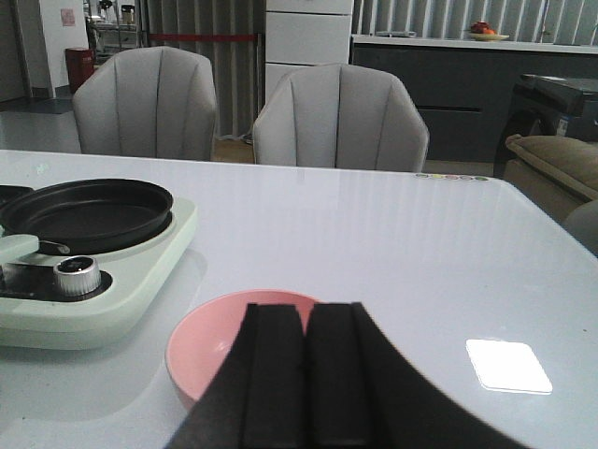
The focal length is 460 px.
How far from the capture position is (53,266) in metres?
0.407

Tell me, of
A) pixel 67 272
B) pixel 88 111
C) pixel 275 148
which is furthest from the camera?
pixel 88 111

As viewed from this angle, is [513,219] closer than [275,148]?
Yes

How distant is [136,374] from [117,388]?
0.062 ft

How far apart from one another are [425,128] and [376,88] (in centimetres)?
19.0

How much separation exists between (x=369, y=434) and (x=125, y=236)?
408 mm

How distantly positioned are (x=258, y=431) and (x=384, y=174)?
86.6cm

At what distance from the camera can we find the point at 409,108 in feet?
4.157

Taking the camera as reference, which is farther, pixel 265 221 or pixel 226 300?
pixel 265 221

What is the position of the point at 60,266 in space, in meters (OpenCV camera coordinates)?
(-0.190, 0.042, 0.372)

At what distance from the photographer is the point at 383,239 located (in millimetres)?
631

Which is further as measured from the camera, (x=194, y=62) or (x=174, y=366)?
(x=194, y=62)

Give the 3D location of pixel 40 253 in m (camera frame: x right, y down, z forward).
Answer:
(-0.234, 0.036, 0.424)

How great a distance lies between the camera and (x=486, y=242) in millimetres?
635

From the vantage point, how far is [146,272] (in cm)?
40.5

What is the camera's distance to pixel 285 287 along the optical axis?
0.506m

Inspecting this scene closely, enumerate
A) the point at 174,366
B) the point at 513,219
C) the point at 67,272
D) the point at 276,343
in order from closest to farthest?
the point at 276,343 < the point at 174,366 < the point at 67,272 < the point at 513,219

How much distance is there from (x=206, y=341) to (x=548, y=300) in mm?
376

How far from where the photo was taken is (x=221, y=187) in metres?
0.797

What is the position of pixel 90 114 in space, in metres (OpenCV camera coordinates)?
(-0.686, -0.330, 1.543)

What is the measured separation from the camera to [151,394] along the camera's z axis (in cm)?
35.6

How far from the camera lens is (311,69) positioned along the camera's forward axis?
4.394 ft

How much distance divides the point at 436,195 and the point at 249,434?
78.0 centimetres
